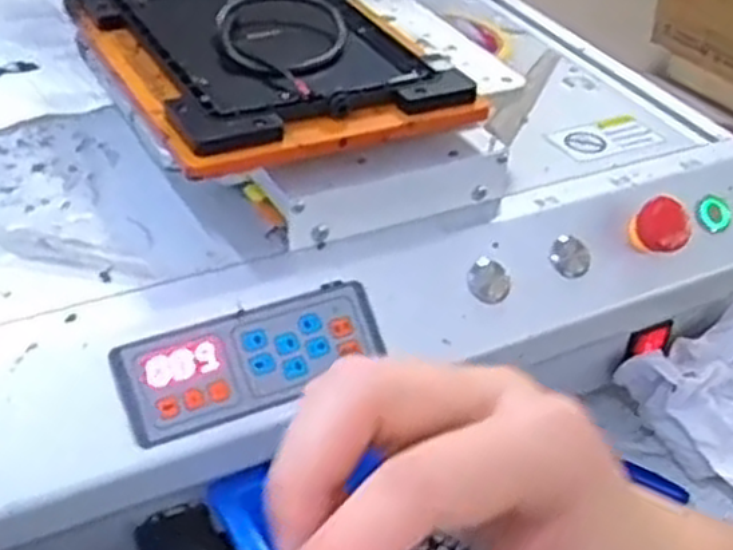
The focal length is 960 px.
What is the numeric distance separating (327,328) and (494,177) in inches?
4.83

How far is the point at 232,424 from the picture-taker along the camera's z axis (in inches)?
15.97

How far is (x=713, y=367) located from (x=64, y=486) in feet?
1.159

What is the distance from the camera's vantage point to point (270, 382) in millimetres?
417

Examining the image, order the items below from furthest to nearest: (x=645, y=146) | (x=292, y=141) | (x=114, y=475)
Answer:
(x=645, y=146)
(x=292, y=141)
(x=114, y=475)

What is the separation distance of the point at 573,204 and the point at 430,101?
9.8 cm

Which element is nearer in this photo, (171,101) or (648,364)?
(171,101)

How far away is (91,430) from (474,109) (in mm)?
230

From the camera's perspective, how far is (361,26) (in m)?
0.522

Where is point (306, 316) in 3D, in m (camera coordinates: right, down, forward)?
(-0.026, 0.019, 0.428)

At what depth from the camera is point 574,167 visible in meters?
0.532

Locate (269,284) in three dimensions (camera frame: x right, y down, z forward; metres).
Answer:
(-0.043, 0.004, 0.432)

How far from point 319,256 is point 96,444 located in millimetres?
130

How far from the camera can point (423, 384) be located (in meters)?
0.224

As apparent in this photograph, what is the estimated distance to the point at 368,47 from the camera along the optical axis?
507 mm

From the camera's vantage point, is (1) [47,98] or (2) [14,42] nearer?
(1) [47,98]

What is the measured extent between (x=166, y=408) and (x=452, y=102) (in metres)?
0.196

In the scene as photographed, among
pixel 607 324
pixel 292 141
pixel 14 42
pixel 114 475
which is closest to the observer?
pixel 114 475

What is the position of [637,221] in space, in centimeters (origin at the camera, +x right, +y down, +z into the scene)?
(13.9, -2.8, 49.1)

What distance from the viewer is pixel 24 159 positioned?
50.7cm

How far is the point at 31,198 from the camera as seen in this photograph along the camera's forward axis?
47.5 centimetres

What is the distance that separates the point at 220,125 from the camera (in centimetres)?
42.6

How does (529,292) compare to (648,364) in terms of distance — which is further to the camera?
(648,364)
